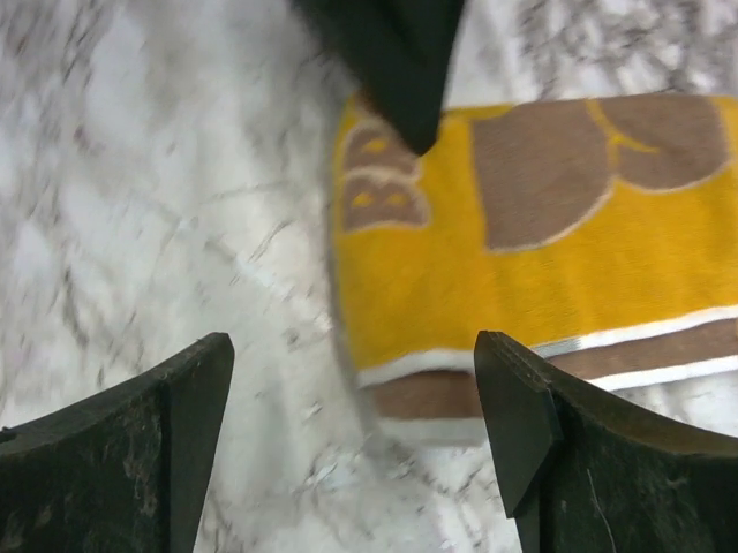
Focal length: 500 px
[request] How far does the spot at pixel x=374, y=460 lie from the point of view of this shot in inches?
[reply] 7.7
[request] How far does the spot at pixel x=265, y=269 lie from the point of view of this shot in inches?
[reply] 8.1
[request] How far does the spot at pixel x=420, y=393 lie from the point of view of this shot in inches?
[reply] 7.3
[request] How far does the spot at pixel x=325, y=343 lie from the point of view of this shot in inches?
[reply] 8.0
